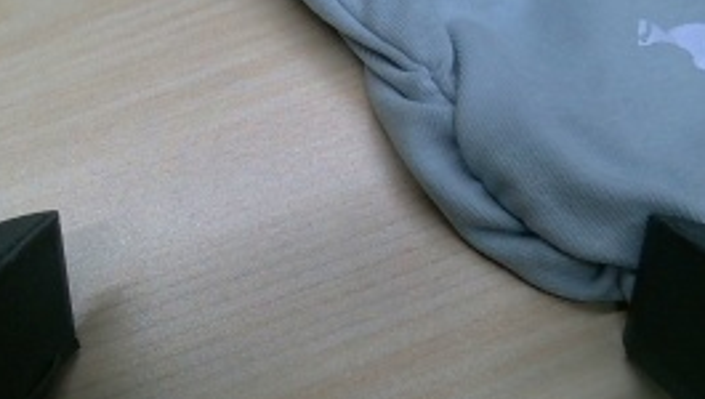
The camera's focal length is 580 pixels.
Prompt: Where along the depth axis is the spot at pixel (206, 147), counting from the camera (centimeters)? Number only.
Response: 11.0

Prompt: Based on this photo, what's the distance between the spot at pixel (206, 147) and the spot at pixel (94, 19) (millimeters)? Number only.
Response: 43

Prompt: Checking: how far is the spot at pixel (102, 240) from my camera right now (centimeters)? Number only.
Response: 10.0

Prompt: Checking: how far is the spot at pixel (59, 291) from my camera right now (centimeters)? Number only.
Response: 7.8

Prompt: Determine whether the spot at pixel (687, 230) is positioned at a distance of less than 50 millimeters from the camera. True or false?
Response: False

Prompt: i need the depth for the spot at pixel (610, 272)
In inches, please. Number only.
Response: 3.6

